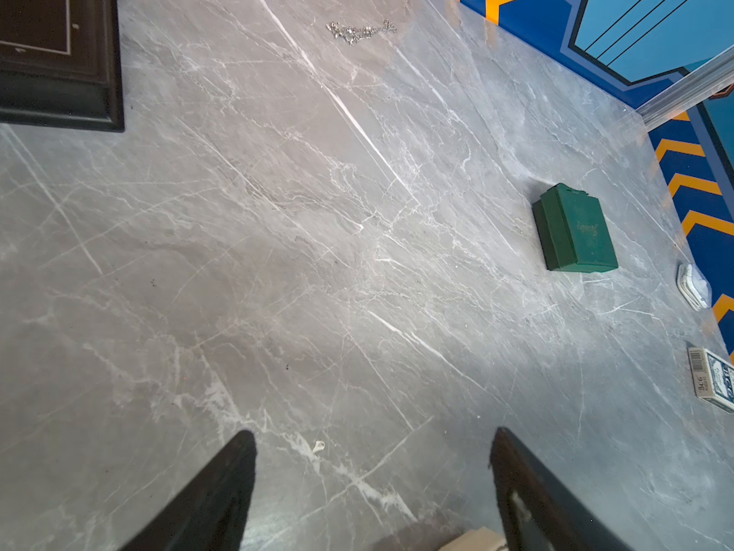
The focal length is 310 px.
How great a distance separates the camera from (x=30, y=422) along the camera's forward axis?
149mm

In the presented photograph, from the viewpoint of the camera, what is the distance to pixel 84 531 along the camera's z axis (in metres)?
0.147

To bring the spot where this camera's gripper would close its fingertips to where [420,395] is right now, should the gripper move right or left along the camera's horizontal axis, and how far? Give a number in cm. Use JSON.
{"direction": "right", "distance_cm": 3.8}

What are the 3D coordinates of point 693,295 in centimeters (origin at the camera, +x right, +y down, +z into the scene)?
(52.5, 3.0, 47.9)

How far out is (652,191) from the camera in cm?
55.0

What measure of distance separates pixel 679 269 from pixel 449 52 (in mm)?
506

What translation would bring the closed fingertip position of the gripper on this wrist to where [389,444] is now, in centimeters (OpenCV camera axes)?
(1.3, 6.2, 12.2)

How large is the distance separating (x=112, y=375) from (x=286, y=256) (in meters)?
0.112

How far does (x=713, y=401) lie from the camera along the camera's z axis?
41.6cm

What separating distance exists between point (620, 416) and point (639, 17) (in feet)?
1.989

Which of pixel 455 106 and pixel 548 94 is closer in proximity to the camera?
pixel 455 106

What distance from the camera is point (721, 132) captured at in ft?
1.888

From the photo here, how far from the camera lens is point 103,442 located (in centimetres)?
15.8

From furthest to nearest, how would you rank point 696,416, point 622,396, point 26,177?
point 696,416 > point 622,396 > point 26,177

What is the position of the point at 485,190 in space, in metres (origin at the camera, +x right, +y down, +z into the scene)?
(0.133, -0.089, 0.340)

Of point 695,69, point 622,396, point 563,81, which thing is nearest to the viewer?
point 622,396

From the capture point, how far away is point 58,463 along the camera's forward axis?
149mm

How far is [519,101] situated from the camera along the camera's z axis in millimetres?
427

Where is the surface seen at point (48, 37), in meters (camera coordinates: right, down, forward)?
(-0.163, -0.114, 0.161)

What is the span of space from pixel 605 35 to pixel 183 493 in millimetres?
787

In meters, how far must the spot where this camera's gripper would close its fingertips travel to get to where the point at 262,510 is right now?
0.126

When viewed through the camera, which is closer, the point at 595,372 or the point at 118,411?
the point at 118,411

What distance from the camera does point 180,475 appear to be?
167mm

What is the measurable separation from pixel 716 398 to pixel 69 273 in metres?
0.694

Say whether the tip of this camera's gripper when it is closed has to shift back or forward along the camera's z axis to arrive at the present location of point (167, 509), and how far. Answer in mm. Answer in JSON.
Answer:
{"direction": "back", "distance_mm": 29}

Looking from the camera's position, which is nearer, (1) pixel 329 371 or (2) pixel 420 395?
(1) pixel 329 371

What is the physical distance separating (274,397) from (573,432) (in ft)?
0.947
